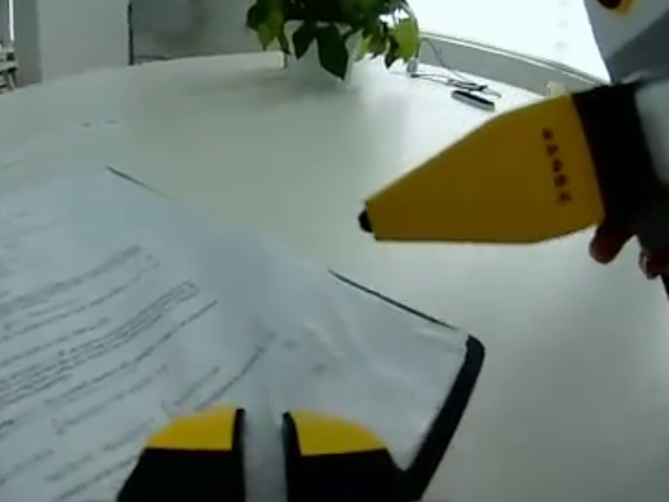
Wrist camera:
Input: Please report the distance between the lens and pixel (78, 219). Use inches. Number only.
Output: 7.9
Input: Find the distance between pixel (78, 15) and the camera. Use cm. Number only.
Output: 184.6
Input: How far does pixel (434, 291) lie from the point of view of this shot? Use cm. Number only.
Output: 20.7
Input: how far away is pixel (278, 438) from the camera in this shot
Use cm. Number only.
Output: 11.1
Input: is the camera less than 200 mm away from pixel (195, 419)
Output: yes
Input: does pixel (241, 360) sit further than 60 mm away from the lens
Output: yes
